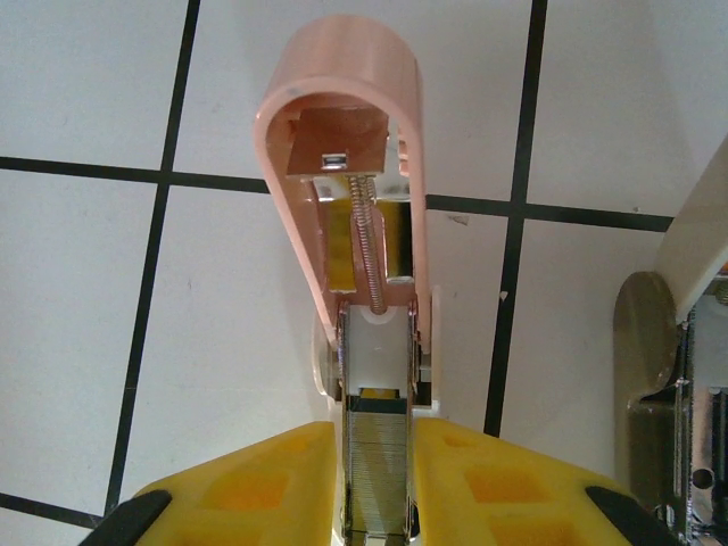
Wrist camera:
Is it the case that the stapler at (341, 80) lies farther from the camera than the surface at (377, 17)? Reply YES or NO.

NO

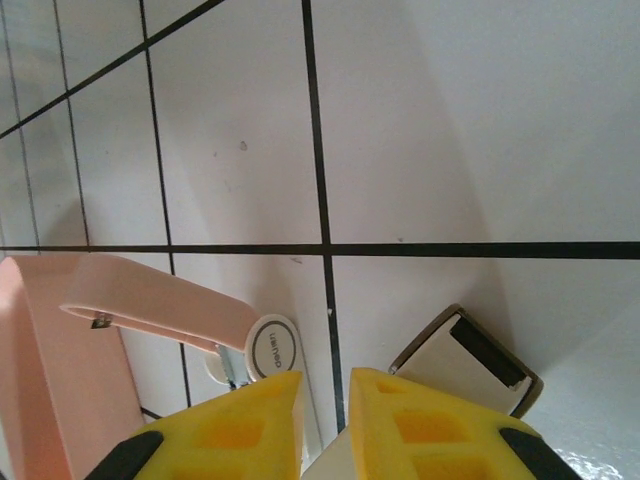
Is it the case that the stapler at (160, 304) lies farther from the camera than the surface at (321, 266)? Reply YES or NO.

NO

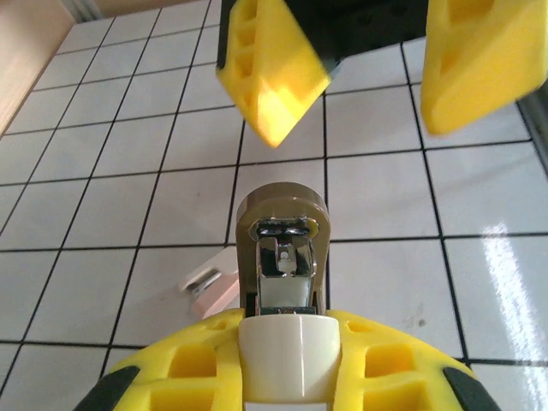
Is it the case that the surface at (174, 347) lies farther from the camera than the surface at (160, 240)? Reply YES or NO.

NO

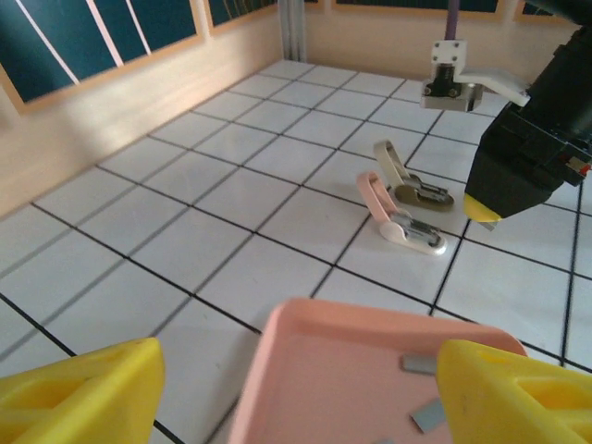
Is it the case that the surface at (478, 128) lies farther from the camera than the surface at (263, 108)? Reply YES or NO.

NO

